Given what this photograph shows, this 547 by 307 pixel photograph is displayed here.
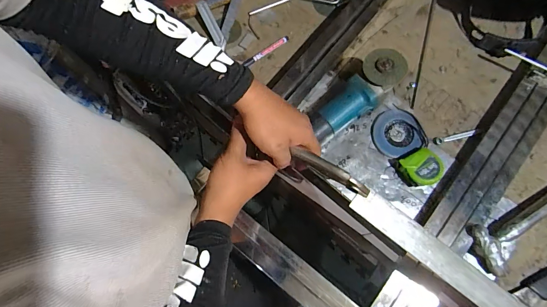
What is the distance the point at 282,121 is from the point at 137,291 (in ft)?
0.790

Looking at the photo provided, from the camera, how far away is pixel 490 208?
55.3 centimetres

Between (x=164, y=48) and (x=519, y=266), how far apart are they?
0.648 metres

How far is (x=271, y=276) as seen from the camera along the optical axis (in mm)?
513

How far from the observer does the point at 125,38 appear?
34.4cm

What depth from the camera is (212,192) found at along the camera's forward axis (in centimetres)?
39.9

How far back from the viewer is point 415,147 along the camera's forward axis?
60.5 centimetres

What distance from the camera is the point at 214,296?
0.355m

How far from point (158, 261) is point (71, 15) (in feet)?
0.835

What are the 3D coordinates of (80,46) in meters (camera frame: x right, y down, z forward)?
(-0.213, -0.118, 0.351)

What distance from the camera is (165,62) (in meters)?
0.367

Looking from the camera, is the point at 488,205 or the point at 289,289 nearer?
the point at 289,289

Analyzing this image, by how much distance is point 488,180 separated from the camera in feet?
1.831

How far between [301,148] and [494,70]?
1.638 ft

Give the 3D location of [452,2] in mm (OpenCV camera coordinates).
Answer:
(395, -333, 702)

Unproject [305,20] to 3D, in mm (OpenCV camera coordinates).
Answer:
(70, -294, 705)

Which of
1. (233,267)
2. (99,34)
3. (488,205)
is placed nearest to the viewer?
(99,34)

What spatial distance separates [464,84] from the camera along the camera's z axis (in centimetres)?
65.0

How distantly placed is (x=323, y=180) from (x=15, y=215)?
507 millimetres

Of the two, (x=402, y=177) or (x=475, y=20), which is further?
(x=475, y=20)

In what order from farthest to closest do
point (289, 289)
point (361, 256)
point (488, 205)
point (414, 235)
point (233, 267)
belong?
point (361, 256) > point (233, 267) > point (488, 205) > point (289, 289) > point (414, 235)

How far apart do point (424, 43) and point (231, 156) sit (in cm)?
53.0

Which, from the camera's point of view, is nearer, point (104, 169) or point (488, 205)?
point (104, 169)
